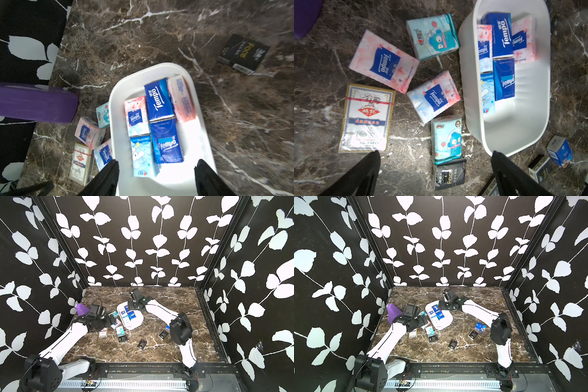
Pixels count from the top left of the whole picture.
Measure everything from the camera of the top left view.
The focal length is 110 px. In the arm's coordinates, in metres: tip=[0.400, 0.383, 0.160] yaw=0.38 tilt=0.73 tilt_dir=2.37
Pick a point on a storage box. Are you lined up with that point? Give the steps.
Storage box: pixel (202, 132)
Where the gripper would land, going straight down: (177, 143)
Gap right in the image ≈ 0.042 m
Gap up in the image ≈ 0.021 m
Image right, in the arm's axes = (cos(yaw), sin(yaw)) = (cos(0.38), sin(0.38)) = (0.929, 0.371)
Image up, in the arm's axes = (-sin(yaw), cos(yaw)) = (-0.371, 0.929)
Move = gap right * image right + gap up * image up = 0.042 * (0.929, 0.371) + 0.021 * (-0.371, 0.929) = (0.031, 0.035) m
New position = tip + move = (0.400, 0.383) + (0.031, 0.035) = (0.431, 0.418) m
Length of the move = sqrt(0.031^2 + 0.035^2) = 0.047 m
Lined up (within 0.02 m)? 0.047 >= 0.02, so no
